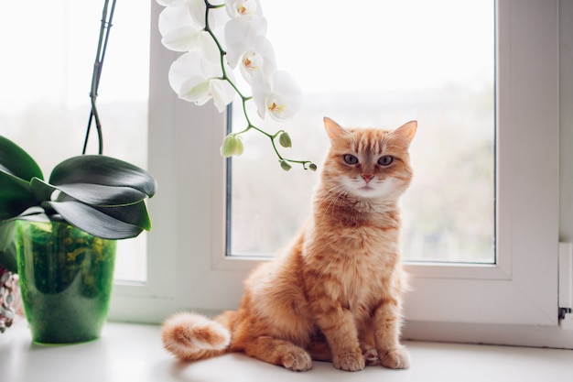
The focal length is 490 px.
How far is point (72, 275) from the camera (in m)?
1.014
